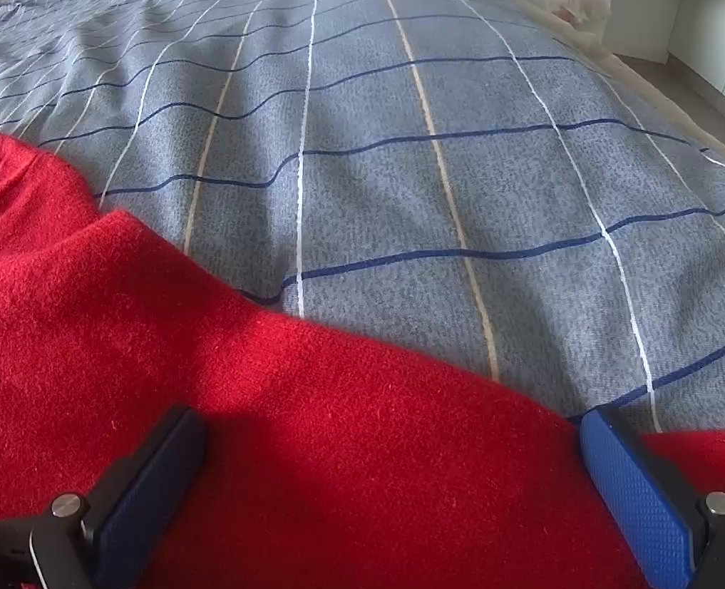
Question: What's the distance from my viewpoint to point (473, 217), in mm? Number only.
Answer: 128

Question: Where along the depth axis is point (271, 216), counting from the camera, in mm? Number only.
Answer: 142

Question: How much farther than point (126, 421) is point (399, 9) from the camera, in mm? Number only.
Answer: 119

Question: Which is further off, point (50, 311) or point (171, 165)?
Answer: point (171, 165)

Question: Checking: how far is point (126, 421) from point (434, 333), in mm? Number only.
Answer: 79

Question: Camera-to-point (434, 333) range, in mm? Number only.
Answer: 106

